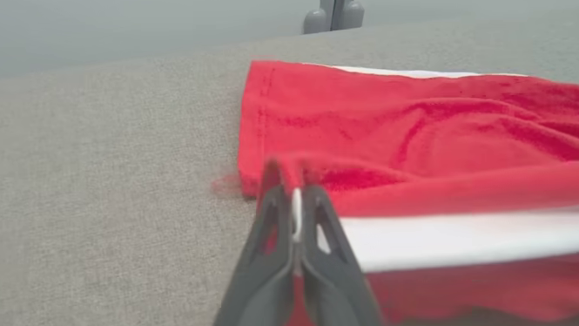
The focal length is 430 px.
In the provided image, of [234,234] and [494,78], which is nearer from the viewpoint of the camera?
[234,234]

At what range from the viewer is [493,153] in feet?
0.944

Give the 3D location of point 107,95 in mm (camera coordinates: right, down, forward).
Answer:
(-143, -53, 343)

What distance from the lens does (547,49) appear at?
0.432m

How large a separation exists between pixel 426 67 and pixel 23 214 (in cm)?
33.4

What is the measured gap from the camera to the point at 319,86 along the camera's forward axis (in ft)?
1.068

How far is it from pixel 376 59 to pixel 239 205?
0.686ft

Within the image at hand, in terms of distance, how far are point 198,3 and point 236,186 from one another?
45.4cm

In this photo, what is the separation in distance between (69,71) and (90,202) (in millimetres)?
158

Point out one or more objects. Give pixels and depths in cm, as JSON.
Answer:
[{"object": "garment", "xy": [443, 122], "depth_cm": 30.7}]

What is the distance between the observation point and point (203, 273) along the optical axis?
9.22 inches

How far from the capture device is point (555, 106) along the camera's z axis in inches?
12.69

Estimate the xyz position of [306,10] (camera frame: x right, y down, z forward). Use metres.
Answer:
(0.029, -0.256, 0.719)

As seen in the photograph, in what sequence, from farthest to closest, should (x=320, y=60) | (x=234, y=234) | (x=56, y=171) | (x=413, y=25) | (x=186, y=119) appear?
(x=413, y=25) > (x=320, y=60) > (x=186, y=119) > (x=56, y=171) > (x=234, y=234)

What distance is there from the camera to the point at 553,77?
0.391 m

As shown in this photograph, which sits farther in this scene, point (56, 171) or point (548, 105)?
point (548, 105)

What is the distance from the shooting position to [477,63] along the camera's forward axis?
398mm

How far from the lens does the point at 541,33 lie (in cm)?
45.6
